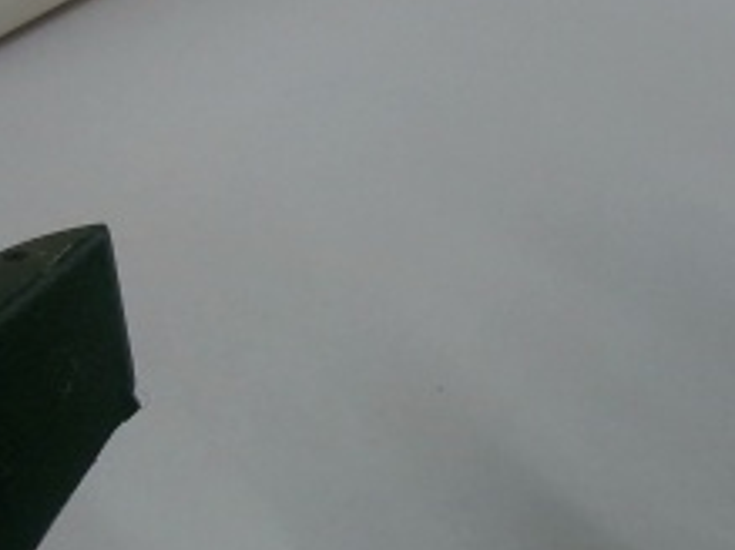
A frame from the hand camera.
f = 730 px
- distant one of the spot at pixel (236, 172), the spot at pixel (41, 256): spot at pixel (236, 172)
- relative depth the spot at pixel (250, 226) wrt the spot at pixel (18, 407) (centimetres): 15.2
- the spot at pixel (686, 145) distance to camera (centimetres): 21.8
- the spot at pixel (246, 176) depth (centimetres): 24.2
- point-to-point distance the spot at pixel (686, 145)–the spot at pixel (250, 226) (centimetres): 13.7
